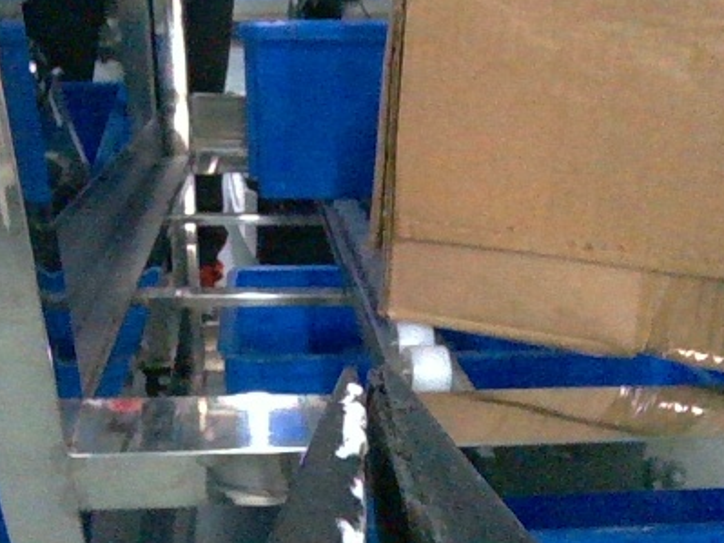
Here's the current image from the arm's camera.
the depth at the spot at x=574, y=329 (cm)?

It's 42.3 cm away.

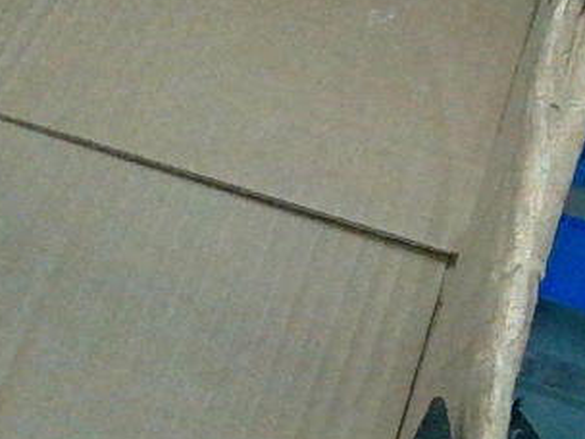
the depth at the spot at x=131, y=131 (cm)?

It's 29.5 cm away.

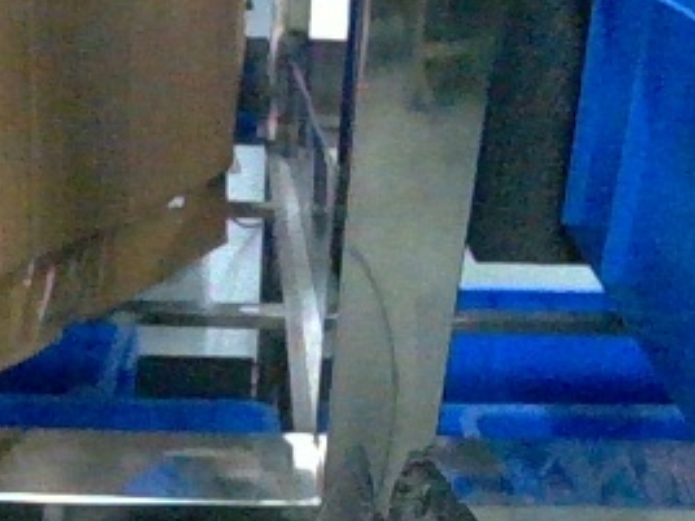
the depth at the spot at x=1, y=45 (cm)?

It's 37.4 cm away.

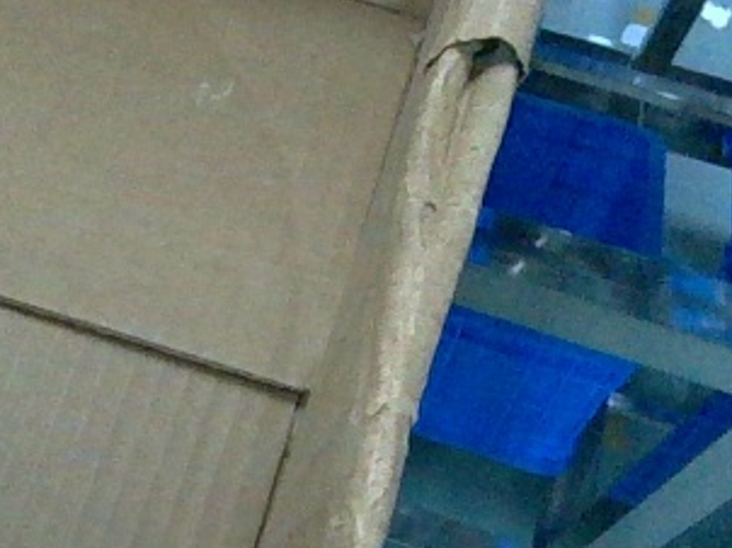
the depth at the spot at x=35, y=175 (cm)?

It's 28.7 cm away.

